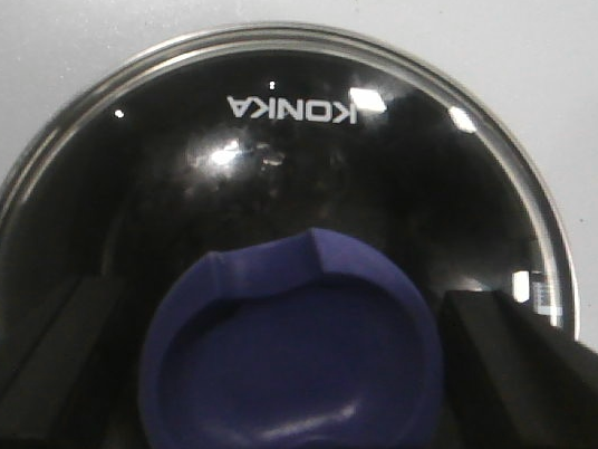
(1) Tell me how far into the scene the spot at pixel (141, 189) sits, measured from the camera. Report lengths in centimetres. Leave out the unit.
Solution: 14.7
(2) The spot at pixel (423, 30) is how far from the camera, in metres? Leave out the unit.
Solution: 0.246
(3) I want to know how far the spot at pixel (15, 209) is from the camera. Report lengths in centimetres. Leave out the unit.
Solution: 15.3
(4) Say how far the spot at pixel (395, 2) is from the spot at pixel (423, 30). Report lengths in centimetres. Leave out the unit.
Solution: 1.8
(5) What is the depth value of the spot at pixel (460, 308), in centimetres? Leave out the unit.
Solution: 9.9
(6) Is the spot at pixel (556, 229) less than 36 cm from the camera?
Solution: yes
